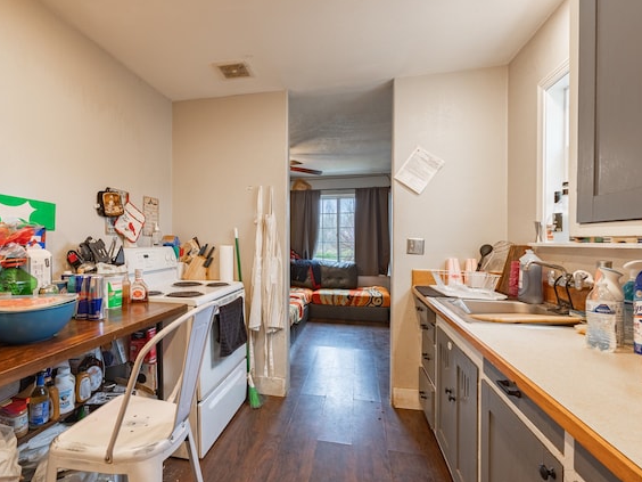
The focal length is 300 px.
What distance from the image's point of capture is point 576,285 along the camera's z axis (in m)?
1.38

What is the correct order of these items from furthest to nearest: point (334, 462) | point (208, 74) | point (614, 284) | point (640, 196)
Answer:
point (208, 74)
point (334, 462)
point (614, 284)
point (640, 196)

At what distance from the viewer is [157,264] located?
207cm

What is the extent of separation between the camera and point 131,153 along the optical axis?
209cm

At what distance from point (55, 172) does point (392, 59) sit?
2.11 meters

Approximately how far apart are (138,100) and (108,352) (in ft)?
5.65

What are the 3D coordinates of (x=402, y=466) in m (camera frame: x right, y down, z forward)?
(0.44, 1.22, 1.69)

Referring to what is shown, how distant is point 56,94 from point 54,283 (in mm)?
1013

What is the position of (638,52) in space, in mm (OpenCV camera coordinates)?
(727, -432, 686)

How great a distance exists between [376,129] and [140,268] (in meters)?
2.63

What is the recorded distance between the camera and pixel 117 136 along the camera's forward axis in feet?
6.48

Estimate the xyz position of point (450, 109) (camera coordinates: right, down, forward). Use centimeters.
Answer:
(93, -95, 216)

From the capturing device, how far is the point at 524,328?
123cm

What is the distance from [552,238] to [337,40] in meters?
1.68

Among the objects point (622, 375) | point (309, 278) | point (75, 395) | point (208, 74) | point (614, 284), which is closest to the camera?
point (622, 375)

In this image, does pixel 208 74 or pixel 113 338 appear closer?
pixel 113 338

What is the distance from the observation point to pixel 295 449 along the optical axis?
180 cm

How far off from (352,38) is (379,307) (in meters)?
3.52

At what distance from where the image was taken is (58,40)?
1569 millimetres

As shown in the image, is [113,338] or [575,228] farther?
[113,338]

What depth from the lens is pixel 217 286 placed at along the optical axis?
83.3 inches

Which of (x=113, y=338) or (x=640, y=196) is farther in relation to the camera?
(x=113, y=338)

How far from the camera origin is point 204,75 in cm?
215
